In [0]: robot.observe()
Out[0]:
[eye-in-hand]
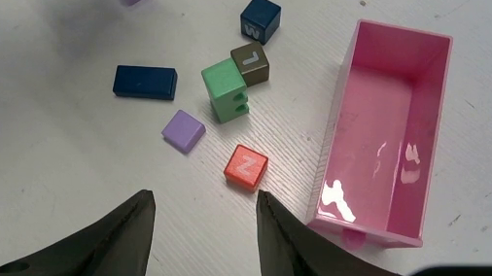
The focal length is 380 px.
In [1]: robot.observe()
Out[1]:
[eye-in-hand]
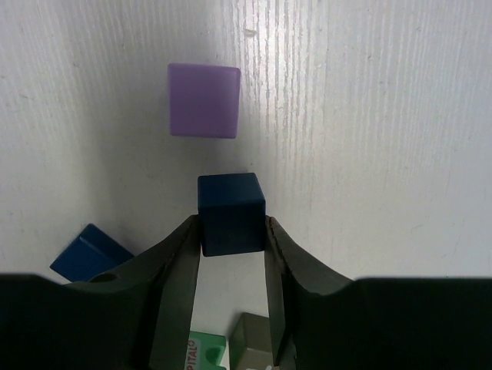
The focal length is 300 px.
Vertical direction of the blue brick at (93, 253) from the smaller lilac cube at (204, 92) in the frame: down
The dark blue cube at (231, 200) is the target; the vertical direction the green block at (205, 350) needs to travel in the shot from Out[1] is up.
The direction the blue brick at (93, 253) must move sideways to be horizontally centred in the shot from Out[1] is right.
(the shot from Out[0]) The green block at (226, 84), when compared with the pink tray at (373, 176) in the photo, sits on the left.
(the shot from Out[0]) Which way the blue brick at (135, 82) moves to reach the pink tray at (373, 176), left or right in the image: right.
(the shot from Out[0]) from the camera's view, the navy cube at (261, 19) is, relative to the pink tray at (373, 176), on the left.
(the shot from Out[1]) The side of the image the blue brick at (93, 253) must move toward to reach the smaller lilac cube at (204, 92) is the right.
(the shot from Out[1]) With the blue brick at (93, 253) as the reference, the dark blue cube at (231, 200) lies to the right in the picture.
